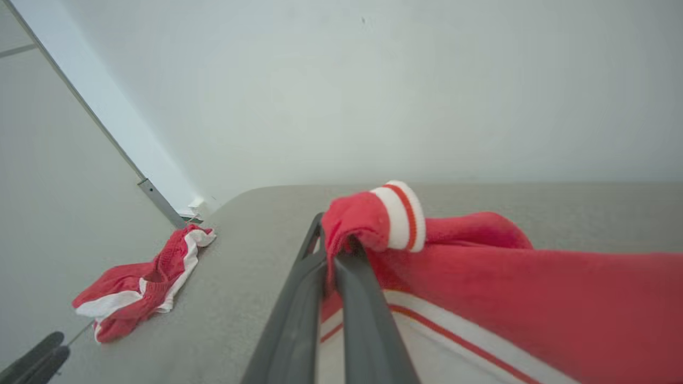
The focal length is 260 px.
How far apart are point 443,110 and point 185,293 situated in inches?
21.11

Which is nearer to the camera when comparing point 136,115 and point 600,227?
point 600,227

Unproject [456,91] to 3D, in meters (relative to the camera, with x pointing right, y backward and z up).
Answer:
(0.205, -0.467, 0.179)

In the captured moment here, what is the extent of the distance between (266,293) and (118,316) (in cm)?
21.4

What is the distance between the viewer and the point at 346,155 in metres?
0.656

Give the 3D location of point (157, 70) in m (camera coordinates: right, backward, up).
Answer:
(-0.571, -0.792, 0.376)

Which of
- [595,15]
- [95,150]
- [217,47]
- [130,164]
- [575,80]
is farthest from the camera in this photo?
[130,164]

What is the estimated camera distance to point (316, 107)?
617mm

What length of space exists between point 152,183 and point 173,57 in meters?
0.576

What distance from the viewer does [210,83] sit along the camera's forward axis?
72.2cm

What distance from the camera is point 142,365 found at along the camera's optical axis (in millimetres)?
313

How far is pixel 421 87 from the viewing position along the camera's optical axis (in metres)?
0.488

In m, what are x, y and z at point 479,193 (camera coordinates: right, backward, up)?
(0.199, -0.379, -0.002)

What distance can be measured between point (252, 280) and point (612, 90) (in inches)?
23.23

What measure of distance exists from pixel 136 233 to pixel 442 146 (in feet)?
3.765

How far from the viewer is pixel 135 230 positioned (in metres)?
1.006

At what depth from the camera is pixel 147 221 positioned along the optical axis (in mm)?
1047

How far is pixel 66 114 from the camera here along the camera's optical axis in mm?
812

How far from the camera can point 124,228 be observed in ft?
3.188

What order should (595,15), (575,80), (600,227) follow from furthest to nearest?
(575,80), (595,15), (600,227)

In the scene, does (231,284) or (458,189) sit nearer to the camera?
(231,284)

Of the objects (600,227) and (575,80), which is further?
(575,80)

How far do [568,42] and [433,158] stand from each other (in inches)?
10.92
